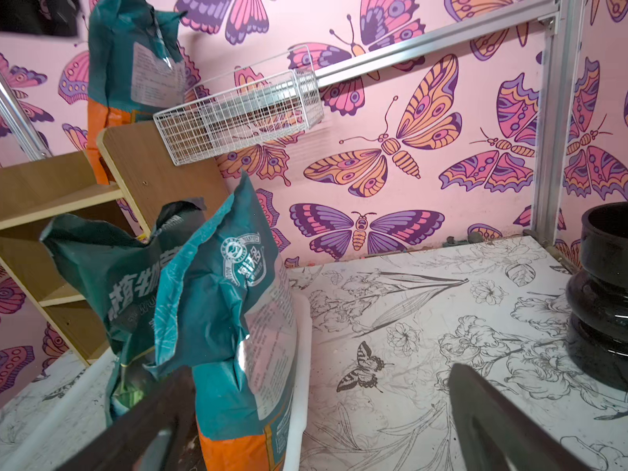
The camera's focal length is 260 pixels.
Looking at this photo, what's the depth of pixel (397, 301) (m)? Approx. 0.511 m
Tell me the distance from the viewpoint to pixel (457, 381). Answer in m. Approx. 0.091 m
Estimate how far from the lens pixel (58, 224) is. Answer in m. Approx. 0.219 m
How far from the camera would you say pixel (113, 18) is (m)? Approx. 0.376 m
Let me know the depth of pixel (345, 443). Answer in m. Approx. 0.330 m
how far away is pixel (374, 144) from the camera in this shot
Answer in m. Approx. 0.588 m
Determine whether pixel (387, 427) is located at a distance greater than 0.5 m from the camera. No
